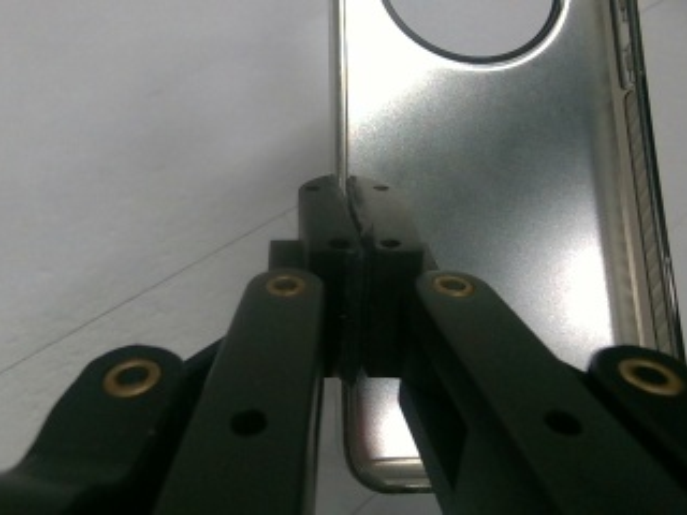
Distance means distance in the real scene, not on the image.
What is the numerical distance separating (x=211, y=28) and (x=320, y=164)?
8.3 centimetres

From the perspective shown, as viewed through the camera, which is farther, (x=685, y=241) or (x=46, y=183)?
(x=685, y=241)

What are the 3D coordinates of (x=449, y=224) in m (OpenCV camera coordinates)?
(0.031, -0.010, 0.142)

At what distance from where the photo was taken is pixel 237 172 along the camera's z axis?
0.18 metres

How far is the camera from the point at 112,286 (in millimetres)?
149

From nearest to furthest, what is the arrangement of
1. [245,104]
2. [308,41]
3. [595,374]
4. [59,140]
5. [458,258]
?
[595,374]
[458,258]
[59,140]
[245,104]
[308,41]

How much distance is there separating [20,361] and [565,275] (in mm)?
167

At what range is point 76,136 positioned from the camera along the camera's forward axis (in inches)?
6.64

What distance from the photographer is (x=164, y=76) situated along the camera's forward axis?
18.8cm

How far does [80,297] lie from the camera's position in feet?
0.48

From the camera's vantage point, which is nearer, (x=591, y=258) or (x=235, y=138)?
(x=591, y=258)

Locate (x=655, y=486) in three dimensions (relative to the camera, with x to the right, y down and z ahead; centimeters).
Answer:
(3.0, 2.2, 4.8)

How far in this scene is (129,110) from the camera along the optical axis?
0.18 metres

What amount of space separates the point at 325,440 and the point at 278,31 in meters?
0.17

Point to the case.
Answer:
(488, 162)

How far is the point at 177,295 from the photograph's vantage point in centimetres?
15.3

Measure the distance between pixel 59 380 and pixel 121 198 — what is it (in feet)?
0.21

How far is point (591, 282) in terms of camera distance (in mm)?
144
